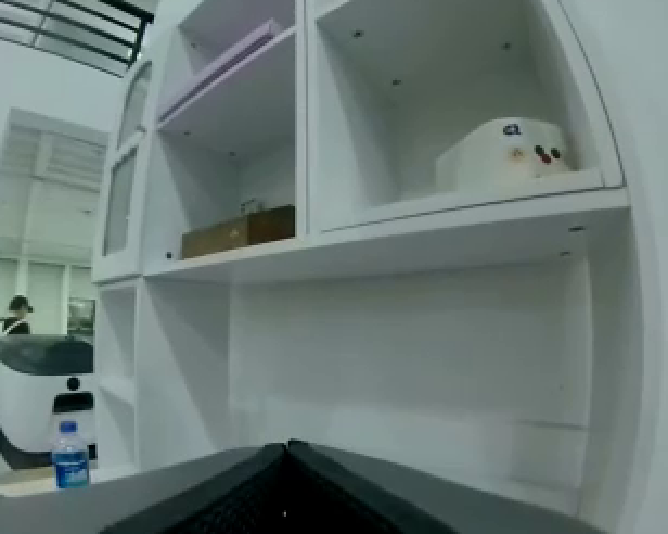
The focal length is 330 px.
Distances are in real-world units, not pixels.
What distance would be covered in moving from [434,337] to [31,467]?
4.377 feet

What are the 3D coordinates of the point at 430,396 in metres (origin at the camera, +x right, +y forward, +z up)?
(0.155, 0.494, -0.202)

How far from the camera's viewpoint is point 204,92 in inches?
20.31

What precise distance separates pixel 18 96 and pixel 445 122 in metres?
2.34

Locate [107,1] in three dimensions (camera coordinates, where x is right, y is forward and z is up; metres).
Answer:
(-1.883, 1.968, 2.348)

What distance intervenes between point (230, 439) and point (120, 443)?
1.026 feet

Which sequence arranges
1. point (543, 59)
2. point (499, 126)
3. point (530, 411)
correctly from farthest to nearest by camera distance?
point (530, 411) → point (543, 59) → point (499, 126)

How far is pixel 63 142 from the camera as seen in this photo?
1.85m

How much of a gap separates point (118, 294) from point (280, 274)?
1.654 ft

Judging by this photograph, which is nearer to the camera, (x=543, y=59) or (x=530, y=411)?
(x=543, y=59)

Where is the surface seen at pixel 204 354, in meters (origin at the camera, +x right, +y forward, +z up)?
(-0.277, 0.661, -0.192)

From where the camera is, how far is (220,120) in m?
0.61

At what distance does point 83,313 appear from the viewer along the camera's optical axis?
12.339 feet

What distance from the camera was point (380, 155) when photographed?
498mm

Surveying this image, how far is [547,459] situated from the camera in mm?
382

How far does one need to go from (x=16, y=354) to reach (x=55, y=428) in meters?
0.30

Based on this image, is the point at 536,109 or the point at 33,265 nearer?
the point at 536,109

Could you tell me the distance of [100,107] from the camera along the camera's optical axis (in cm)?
174.0

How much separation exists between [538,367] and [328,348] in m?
0.35

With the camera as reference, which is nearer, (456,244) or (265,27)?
(456,244)

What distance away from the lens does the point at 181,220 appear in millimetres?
644

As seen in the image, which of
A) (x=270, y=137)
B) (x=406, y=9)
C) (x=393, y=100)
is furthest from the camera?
(x=270, y=137)

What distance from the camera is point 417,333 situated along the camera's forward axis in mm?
518
